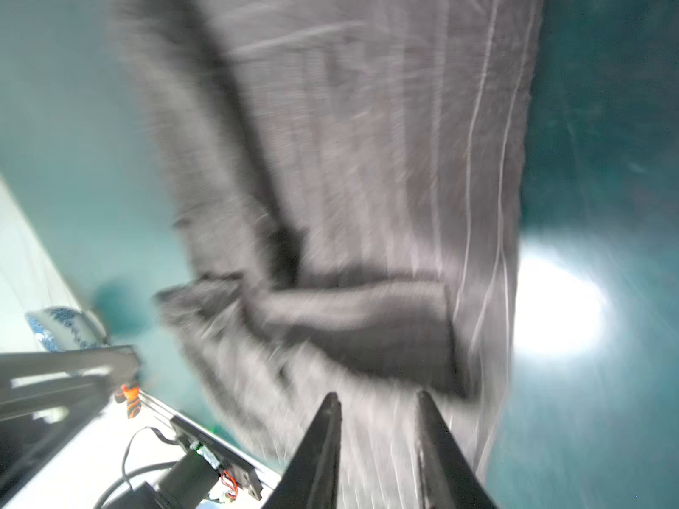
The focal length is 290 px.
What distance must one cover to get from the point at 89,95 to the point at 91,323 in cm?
39.3

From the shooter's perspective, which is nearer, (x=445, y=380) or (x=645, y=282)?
(x=645, y=282)

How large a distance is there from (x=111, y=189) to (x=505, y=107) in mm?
343

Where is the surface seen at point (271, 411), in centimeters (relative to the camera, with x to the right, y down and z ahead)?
(-4.9, 10.9, 22.2)

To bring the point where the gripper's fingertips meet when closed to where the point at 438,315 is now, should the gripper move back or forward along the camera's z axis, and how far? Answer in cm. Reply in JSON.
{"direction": "forward", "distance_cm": 4.0}

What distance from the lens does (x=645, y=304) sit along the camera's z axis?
0.094 m

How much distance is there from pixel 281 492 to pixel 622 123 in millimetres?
136

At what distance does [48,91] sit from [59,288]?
1.287 ft

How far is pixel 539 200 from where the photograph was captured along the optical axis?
10.1cm

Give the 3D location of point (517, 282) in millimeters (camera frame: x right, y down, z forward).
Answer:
(78, 11, 117)

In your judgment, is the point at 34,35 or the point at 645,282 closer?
the point at 645,282

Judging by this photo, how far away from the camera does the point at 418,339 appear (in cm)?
14.2

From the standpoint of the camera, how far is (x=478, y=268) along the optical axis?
0.391ft

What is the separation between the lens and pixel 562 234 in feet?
0.330

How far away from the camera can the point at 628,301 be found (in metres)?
0.097

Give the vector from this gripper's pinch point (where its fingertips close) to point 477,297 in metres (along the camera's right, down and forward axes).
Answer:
(0.054, -0.030, 0.029)

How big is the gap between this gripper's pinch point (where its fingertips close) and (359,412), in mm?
77

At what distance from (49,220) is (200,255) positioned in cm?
40.2

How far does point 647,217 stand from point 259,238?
16.7 cm

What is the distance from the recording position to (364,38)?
0.106 m

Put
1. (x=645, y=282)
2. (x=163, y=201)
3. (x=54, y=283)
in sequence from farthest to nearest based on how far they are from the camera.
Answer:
(x=54, y=283), (x=163, y=201), (x=645, y=282)

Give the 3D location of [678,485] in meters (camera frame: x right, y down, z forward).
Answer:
(0.149, 0.095, 0.112)

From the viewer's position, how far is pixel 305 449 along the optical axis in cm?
7.7

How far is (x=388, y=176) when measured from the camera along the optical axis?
0.122 m

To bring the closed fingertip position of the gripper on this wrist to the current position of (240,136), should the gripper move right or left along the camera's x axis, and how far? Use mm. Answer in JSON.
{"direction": "left", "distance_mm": 58}

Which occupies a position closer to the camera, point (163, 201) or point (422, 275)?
point (422, 275)

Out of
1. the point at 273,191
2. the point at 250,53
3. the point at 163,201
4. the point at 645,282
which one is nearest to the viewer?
the point at 645,282
